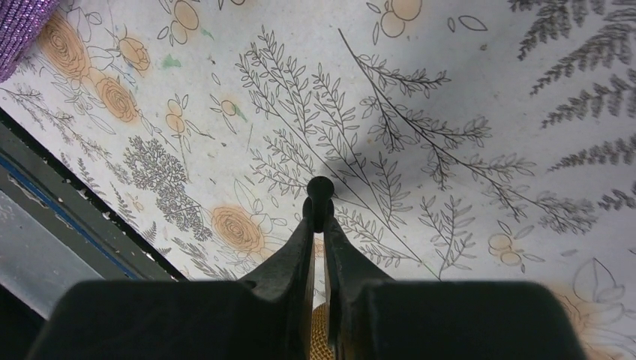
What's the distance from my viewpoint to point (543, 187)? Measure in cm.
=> 12.2 centimeters from the camera.
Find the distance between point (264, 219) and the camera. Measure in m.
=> Roughly 0.197 meters.
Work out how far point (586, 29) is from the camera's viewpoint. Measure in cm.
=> The camera is 9.2 centimeters from point (586, 29).
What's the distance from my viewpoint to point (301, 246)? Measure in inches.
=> 4.0 inches, roughly.
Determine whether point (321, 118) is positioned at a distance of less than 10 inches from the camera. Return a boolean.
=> true
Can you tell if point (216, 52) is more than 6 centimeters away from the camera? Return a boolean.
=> true
